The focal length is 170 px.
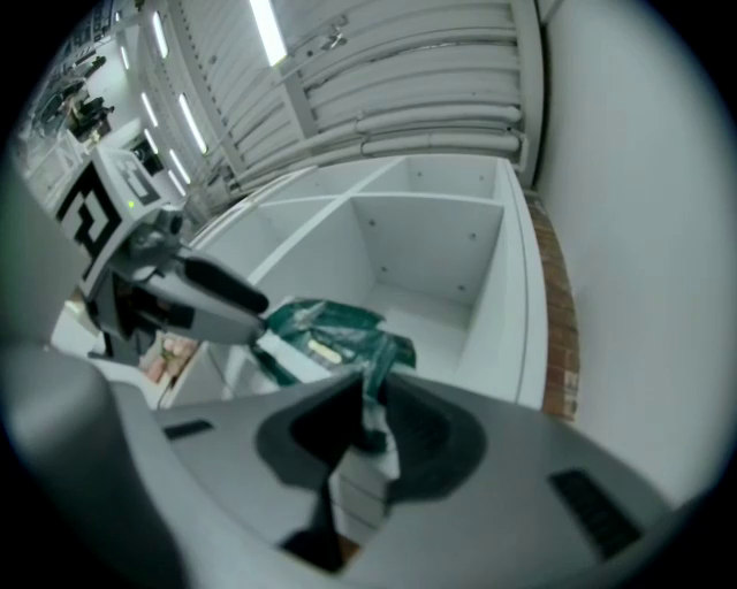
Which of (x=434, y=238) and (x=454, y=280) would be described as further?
(x=454, y=280)

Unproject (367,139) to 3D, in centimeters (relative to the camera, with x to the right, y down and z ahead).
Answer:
(-2.5, -106.8, 99.4)

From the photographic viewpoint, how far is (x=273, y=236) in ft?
1.827

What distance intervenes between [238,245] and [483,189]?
74.8 centimetres

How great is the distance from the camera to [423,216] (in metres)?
0.256

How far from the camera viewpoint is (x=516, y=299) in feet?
0.357

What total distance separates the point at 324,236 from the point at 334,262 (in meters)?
0.055

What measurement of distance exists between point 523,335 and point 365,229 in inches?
12.29

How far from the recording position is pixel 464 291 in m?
0.331

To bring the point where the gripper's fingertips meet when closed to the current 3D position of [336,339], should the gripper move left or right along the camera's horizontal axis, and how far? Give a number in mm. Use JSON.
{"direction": "left", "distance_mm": 20}

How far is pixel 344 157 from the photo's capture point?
1.097 meters

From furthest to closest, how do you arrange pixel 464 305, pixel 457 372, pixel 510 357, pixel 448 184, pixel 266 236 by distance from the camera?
pixel 266 236
pixel 448 184
pixel 464 305
pixel 457 372
pixel 510 357

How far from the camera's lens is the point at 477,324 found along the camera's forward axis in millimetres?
222

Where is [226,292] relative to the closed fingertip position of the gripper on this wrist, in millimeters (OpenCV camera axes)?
(-147, -51, 46)

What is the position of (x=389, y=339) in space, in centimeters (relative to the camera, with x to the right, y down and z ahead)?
(1.4, 3.8, 12.9)

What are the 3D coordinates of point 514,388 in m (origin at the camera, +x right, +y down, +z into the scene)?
(0.084, 0.057, 0.077)

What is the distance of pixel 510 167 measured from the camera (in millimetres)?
276

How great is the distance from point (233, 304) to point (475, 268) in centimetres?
33.5

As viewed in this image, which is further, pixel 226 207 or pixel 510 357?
pixel 226 207

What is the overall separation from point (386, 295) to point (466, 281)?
0.628ft

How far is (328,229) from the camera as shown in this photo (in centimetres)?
27.4

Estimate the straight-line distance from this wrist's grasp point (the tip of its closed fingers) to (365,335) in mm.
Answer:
31

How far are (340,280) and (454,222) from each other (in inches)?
8.92

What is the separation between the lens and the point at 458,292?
341 mm

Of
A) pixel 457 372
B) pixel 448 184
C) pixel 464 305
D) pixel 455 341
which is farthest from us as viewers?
pixel 448 184

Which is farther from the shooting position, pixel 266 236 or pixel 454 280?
pixel 266 236

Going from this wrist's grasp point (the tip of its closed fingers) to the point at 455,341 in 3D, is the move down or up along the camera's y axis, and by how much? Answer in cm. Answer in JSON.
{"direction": "down", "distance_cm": 4.7}
